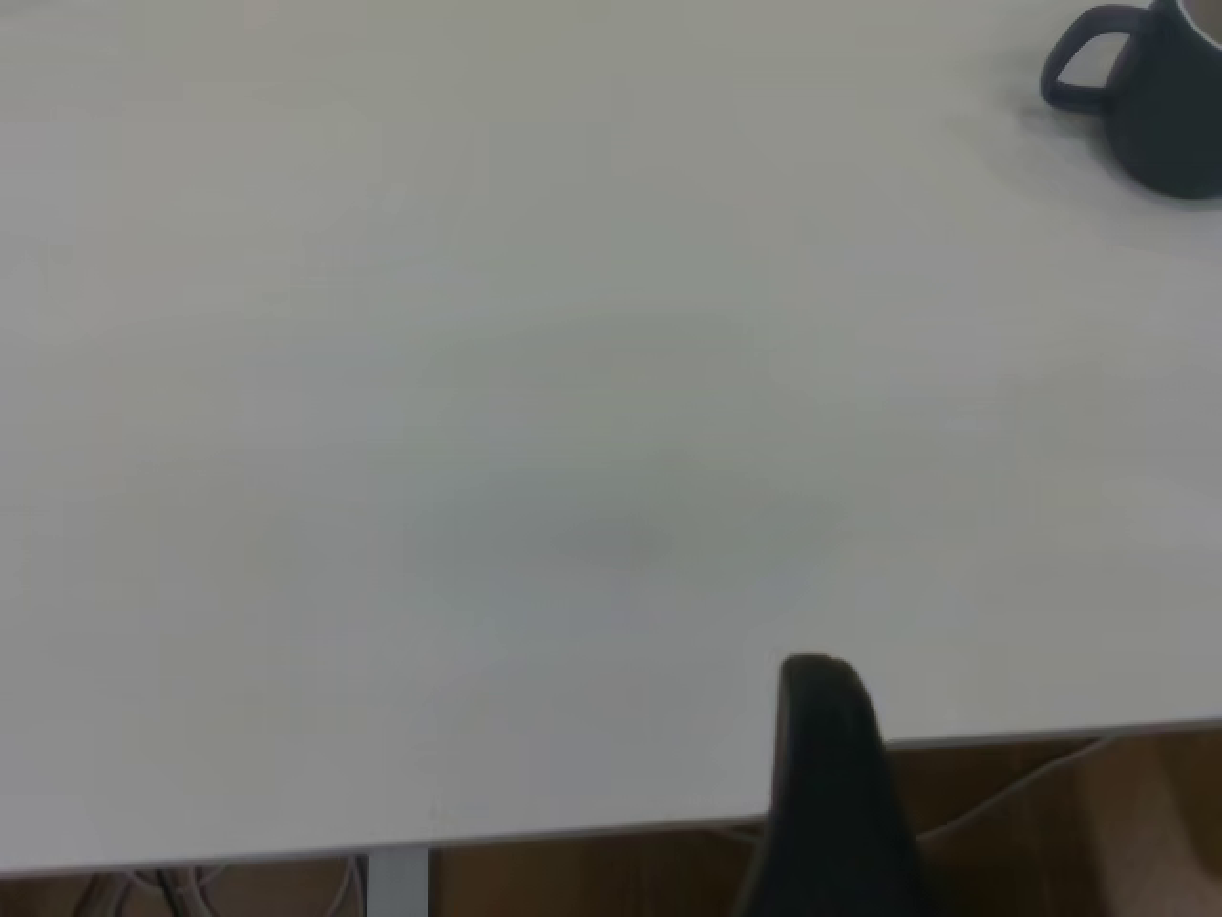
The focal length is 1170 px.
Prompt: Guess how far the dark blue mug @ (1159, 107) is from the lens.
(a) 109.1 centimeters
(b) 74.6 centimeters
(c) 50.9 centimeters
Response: (c) 50.9 centimeters

